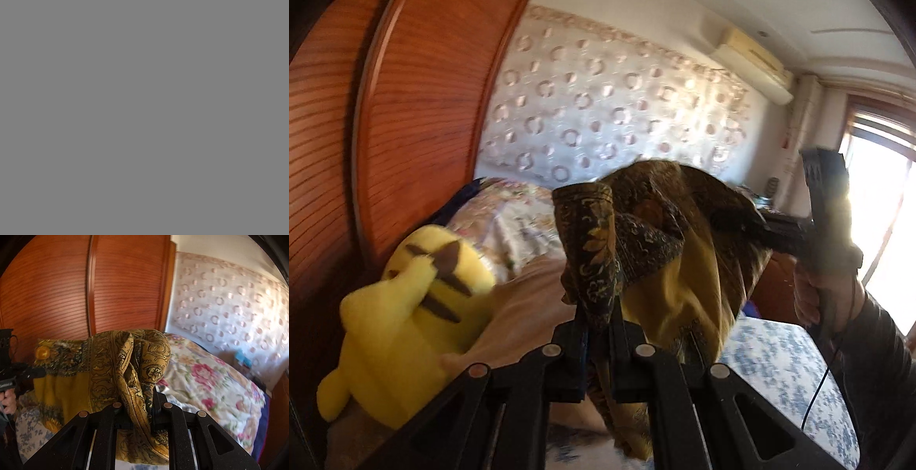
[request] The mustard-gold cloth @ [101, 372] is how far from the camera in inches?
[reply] 4.8 in
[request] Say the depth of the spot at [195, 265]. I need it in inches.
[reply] 47.1 in
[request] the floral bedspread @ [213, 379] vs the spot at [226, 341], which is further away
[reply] the spot at [226, 341]
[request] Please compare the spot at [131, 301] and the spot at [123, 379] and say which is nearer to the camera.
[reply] the spot at [123, 379]
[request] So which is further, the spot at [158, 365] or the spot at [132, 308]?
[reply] the spot at [132, 308]
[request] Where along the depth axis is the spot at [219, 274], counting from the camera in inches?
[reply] 39.0 in
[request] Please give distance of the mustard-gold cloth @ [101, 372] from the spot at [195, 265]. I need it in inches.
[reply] 79.4 in
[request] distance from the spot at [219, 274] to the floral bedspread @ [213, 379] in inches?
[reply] 58.9 in
